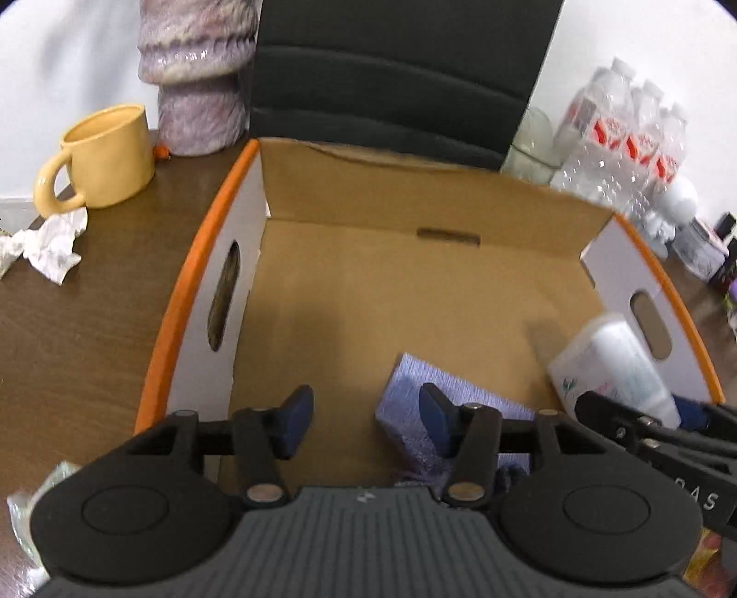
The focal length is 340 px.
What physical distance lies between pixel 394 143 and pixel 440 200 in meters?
0.09

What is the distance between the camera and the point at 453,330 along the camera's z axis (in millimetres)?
226

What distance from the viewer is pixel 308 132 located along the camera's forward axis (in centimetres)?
29.7

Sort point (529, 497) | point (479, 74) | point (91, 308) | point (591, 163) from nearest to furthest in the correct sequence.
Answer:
point (529, 497), point (91, 308), point (479, 74), point (591, 163)

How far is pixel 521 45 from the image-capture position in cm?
20.9

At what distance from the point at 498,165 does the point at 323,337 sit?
0.810 feet

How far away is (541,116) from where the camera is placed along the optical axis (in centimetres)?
35.0

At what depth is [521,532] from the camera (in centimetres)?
4.5

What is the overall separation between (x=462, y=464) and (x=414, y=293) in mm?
177

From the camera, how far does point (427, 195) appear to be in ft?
0.84

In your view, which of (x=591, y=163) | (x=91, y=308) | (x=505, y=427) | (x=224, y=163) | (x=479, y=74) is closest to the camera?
(x=505, y=427)

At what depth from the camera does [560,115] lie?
13.84 inches

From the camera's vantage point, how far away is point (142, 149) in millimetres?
255

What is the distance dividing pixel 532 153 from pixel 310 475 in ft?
1.33

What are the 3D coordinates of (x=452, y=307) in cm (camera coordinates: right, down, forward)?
(6.1, -0.1, 23.8)

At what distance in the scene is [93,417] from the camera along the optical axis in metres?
0.14

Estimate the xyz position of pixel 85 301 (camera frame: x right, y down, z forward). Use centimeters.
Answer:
(-20.4, -0.5, 18.9)

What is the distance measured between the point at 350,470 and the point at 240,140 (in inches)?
14.71

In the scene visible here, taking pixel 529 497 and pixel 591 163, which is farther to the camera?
pixel 591 163

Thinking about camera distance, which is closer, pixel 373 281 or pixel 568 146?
pixel 373 281

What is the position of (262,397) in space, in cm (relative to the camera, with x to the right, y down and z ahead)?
(-5.6, 4.8, 17.7)

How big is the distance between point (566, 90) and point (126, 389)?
0.54m

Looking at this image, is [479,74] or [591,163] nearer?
[479,74]
